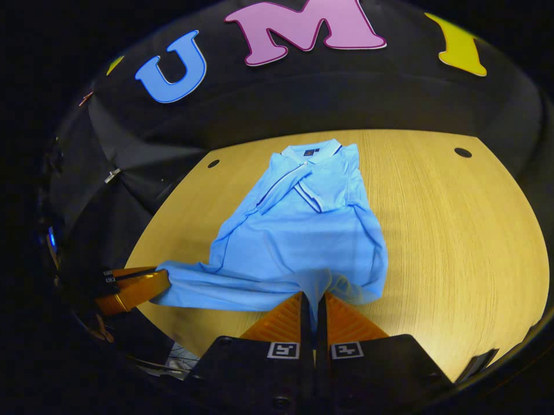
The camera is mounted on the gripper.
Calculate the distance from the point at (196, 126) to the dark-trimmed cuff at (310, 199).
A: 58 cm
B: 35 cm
A: 58 cm
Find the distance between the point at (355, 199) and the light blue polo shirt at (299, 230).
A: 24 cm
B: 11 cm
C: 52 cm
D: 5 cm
B: 11 cm
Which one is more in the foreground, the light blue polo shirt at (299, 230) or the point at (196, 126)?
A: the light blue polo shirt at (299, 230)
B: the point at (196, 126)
A: the light blue polo shirt at (299, 230)
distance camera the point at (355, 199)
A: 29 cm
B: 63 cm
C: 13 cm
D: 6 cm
A: 29 cm
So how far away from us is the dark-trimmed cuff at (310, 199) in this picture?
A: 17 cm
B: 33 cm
B: 33 cm
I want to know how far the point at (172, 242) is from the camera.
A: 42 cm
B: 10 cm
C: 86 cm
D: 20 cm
A: 42 cm
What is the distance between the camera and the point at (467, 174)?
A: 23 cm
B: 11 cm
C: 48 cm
A: 23 cm
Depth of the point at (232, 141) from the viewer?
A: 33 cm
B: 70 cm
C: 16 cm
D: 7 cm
B: 70 cm
